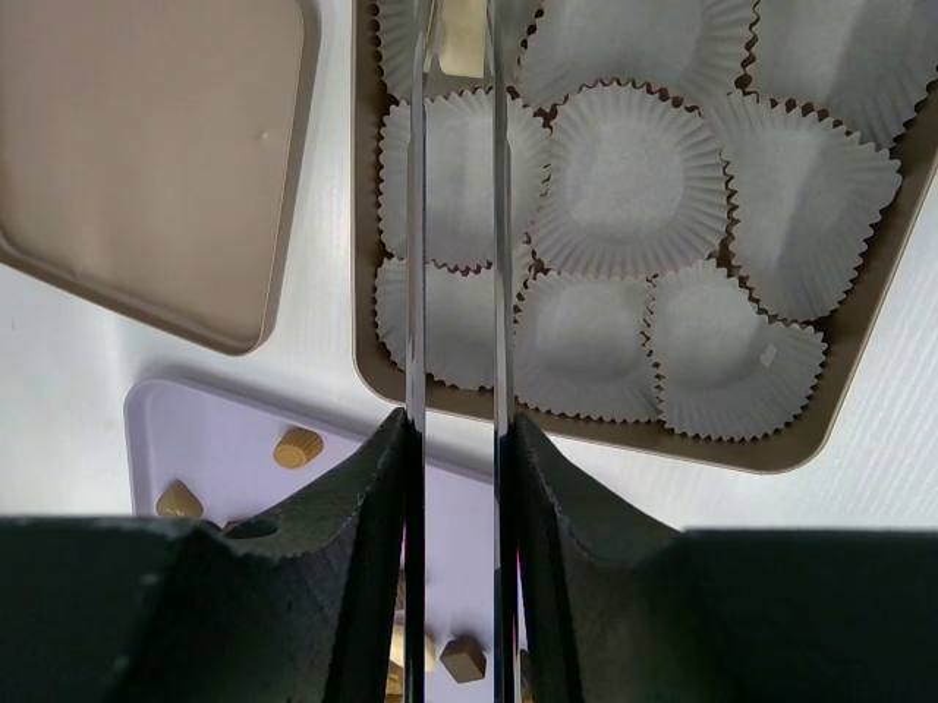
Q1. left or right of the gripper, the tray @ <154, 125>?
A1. left

